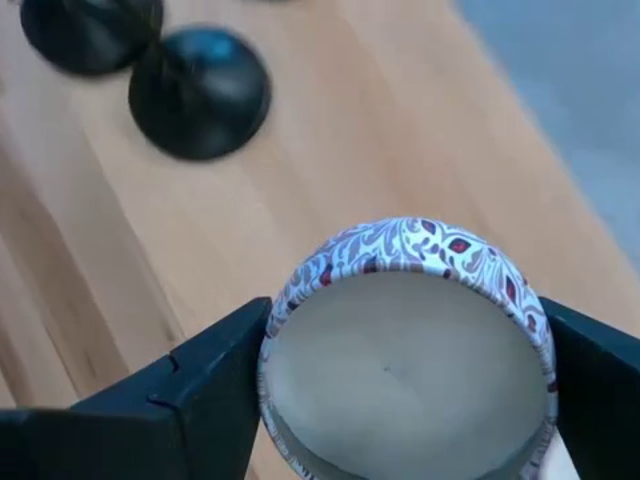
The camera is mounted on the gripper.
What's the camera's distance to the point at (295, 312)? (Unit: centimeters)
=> 9 cm
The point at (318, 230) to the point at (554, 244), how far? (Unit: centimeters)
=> 11 cm
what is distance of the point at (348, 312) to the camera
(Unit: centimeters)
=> 9 cm
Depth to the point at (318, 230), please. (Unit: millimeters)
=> 207 mm
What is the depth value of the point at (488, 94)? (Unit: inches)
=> 8 in
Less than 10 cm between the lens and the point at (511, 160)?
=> No
